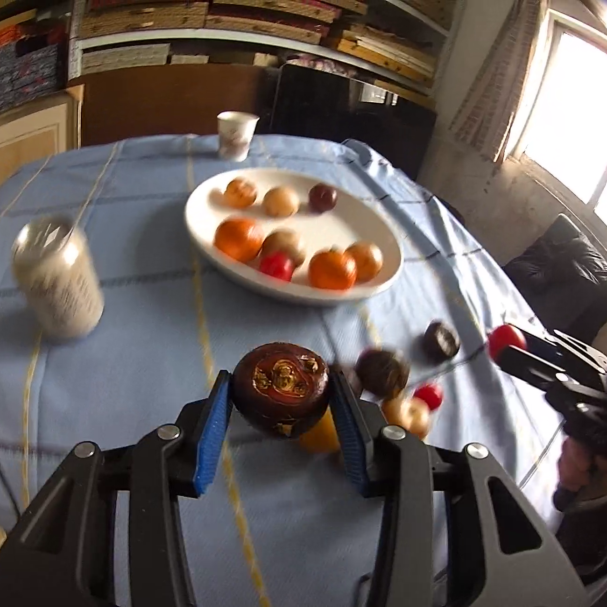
For the blue tablecloth at (154, 336) and the dark brown ridged fruit at (280, 402), which is farther from the camera?
1: the blue tablecloth 2: the dark brown ridged fruit
1

Pick the nearer of the drink can at (58, 280) and the white oval bowl at (299, 295).
1: the white oval bowl 2: the drink can
2

How wide do my fingers need to spread to hold the dark brown ridged fruit at (280, 402)?
1: 1.1 centimetres 2: 2.1 centimetres 3: 4.0 centimetres
3

What's the range from the camera to the paper cup at (238, 133)?
1: 82.2 centimetres 2: 43.2 centimetres
2

